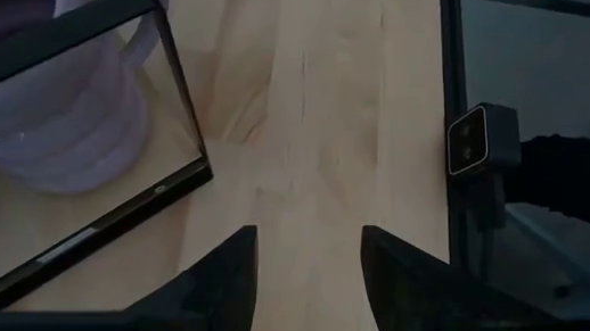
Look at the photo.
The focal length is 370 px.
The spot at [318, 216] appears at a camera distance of 278 millimetres.
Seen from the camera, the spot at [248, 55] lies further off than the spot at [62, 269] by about 90 millimetres.
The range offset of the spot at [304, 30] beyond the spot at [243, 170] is 56 millimetres.
